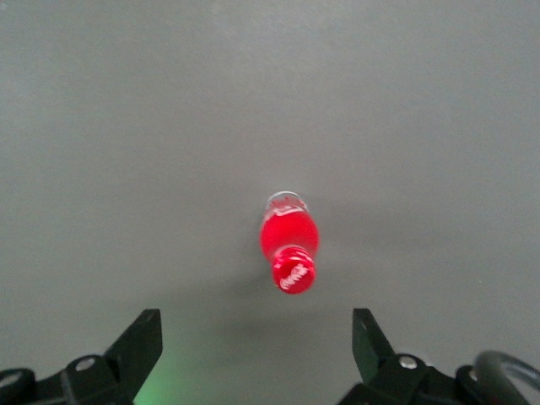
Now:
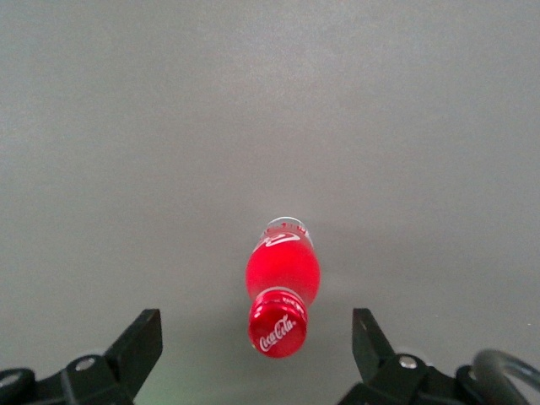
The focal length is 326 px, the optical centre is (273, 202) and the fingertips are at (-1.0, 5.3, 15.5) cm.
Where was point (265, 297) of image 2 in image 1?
[282, 252]
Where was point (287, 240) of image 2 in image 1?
[293, 210]
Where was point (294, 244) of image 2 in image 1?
[300, 214]
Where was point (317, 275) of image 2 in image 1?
[317, 240]
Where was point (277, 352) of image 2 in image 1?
[293, 290]
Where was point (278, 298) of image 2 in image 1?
[293, 252]
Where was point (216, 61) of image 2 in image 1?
[225, 52]
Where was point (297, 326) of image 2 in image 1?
[307, 272]
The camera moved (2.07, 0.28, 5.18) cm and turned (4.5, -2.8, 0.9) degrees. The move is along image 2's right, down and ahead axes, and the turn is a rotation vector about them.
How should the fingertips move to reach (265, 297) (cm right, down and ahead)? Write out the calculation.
Match in image 1: (282, 252)
Lens distortion: small
Without the rotation = (282, 252) rotated by (-4.5, 2.8, -0.9) degrees = (299, 278)
Parallax in x = 299 - 265 = 34 px
Pixels from centre = 299 - 273 = 26 px
Depth = (focal length * move right - pixels from centre * move ahead) / parallax = (326 * 2.07 - 26 * 5.18) / 34 = (674.82 - 134.68) / 34 = 540.14 / 34 = 15.9 cm
Right of the camera = (x - centre x) * depth / focal length = (265 - 273) * 15.9 / 326 = -0.4 cm
Down from the camera = (y - centre y) * depth / focal length = (297 - 202) * 15.9 / 326 = 4.6 cm
From the fingertips = (right, down, depth) - fingertips = (-0.4, 4.6, 15.9) - (-1.0, 5.3, 15.5) = (0.6, -0.7, 0.4) cm
If I closed now, would that point be between the fingertips? yes
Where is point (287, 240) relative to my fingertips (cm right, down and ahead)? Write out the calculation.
Match in image 1: (293, 210)
Lens distortion: small
Without the rotation = (293, 210) rotated by (-4.5, 2.8, -0.9) degrees = (310, 235)
Parallax in x = 310 - 287 = 23 px
Pixels from centre = 310 - 273 = 37 px
Depth = (focal length * move right - pixels from centre * move ahead) / parallax = (326 * 2.07 - 37 * 5.18) / 23 = (674.82 - 191.66) / 23 = 483.16 / 23 = 21.0 cm
Right of the camera = (x - centre x) * depth / focal length = (287 - 273) * 21.0 / 326 = 0.9 cm
Down from the camera = (y - centre y) * depth / focal length = (240 - 202) * 21.0 / 326 = 2.4 cm
From the fingertips = (right, down, depth) - fingertips = (0.9, 2.4, 21.0) - (-1.0, 5.3, 15.5) = (1.9, -2.9, 5.5) cm
If I closed now, would that point be between the fingertips? no
